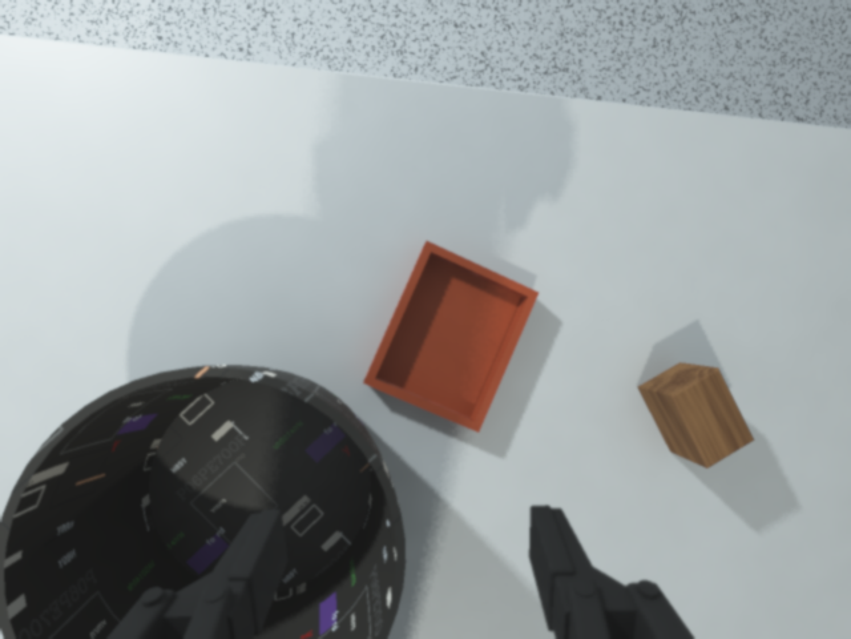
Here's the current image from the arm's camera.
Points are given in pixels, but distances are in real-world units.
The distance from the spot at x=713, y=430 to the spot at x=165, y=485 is 32.9 cm.
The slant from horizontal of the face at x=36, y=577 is 86 deg.
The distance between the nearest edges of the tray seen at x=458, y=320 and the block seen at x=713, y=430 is 9.1 cm.
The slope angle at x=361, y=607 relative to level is 84 deg.
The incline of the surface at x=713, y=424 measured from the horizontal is 0 deg.
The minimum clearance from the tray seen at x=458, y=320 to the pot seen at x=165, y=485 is 1.6 cm.
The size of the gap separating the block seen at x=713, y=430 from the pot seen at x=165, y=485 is 17.3 cm.
